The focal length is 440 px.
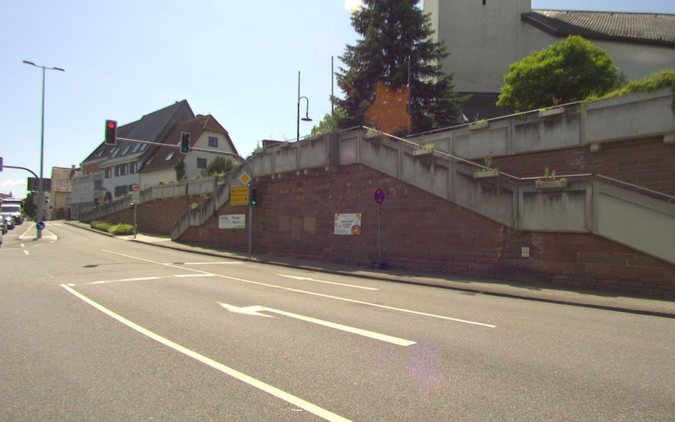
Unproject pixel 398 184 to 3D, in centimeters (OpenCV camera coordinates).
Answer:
(224, -94, 1613)

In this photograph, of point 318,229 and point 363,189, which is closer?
point 363,189

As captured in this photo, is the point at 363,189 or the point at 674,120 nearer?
the point at 674,120

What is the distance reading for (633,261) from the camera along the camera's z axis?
33.4ft

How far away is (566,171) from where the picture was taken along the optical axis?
14.1 meters

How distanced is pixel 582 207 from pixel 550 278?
2032 mm

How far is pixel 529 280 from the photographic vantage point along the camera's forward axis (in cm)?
1216

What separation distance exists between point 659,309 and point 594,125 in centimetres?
653

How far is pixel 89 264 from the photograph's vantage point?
18.1m

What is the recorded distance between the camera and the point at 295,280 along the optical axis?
46.4 feet

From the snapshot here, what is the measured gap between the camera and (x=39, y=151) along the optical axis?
1288 inches

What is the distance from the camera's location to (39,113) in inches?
1286

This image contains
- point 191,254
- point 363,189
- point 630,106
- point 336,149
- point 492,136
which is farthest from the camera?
point 191,254

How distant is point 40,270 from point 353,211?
11.4 meters

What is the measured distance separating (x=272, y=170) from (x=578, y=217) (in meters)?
14.2

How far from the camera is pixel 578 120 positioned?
13.7m

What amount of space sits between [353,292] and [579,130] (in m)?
8.73

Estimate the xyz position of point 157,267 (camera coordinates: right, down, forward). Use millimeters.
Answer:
(-7018, 2133, 17602)

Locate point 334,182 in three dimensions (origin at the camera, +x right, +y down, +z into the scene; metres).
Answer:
(-0.13, -1.20, 19.02)

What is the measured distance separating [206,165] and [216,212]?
28064 millimetres

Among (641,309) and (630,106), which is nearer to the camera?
(641,309)

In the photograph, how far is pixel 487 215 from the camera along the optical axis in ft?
42.8

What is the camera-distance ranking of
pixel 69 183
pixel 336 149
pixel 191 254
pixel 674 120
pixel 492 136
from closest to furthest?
1. pixel 674 120
2. pixel 492 136
3. pixel 336 149
4. pixel 191 254
5. pixel 69 183
